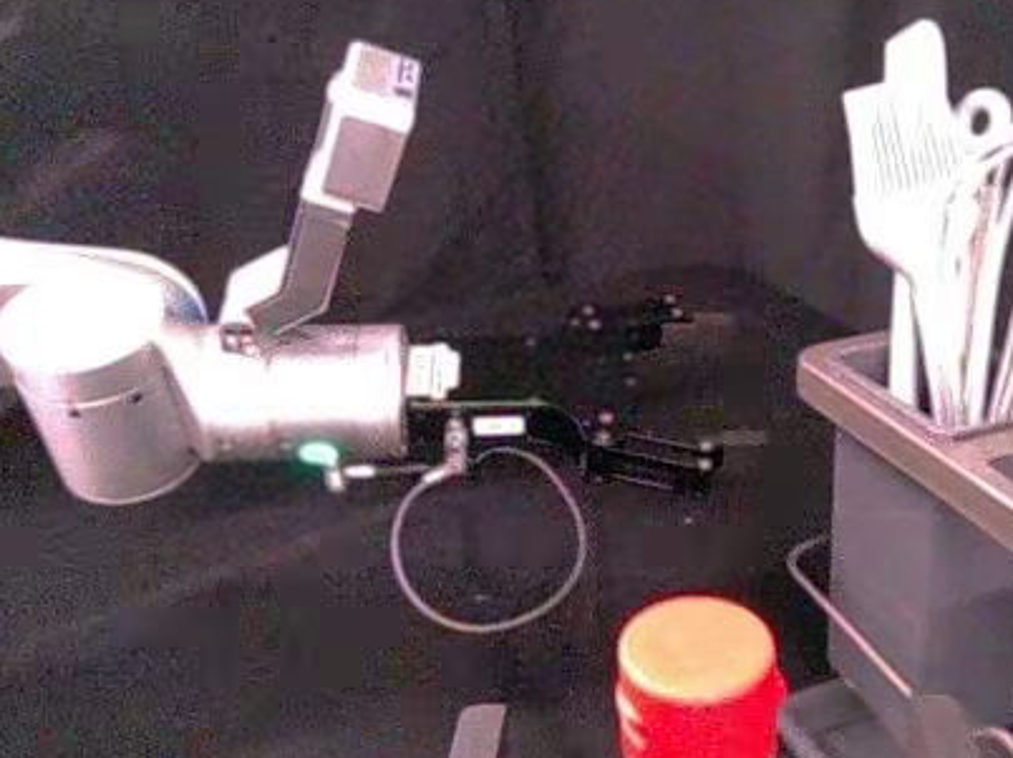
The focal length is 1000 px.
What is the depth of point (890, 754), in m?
0.366
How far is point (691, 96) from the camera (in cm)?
84.8
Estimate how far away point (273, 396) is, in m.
0.385
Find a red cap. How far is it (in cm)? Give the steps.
Pixel: (701, 691)
Edge pixels: (616, 696), (784, 696)
Size in pixels = 784 − 616 = 168 px
Actual size ≈ 3.0 cm
Distance = focal length × actual size / size in pixels = 1000 × 3.0 / 168 = 17.9 cm
